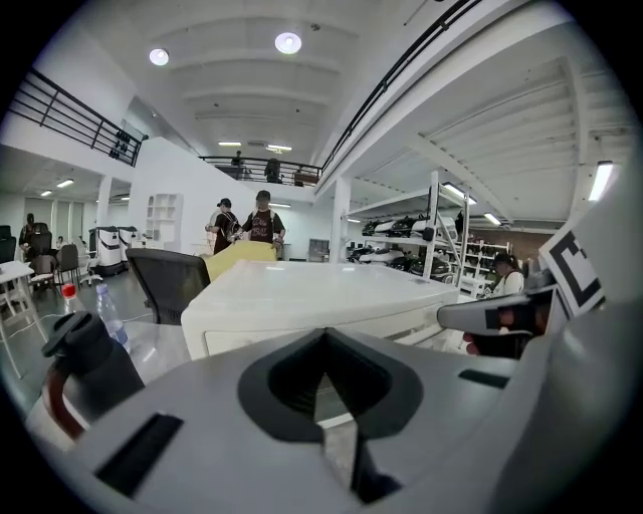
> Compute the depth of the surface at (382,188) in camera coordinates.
372 centimeters
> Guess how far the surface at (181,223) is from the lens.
268 centimeters
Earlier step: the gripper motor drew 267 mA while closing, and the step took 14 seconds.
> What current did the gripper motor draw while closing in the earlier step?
The gripper motor drew 267 mA while closing.
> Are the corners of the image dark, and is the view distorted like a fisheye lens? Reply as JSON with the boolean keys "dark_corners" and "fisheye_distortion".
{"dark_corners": true, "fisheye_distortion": true}
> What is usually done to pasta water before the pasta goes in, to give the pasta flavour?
Salt is added
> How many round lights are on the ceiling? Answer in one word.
Two
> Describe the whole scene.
This is a wide view of a large, bright indoor workspace with white walls and an upper level behind dark railings. Two people in dark tops stand beyond a large white surface, with shelving to the right and chairs and tables to the left. A grey gripper fills the bottom of the view, and a dark bottle and a clear plastic bottle stand near it on the left.
